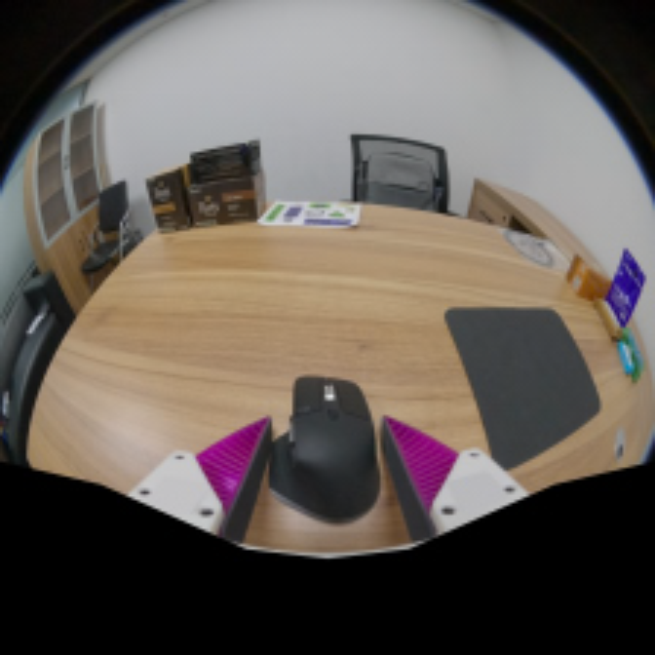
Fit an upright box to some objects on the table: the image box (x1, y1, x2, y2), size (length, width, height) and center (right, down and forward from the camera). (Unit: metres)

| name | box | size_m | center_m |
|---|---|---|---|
| black computer mouse | [269, 377, 380, 523] | [0.111, 0.078, 0.047] | [-0.001, 0.084, 0.169] |

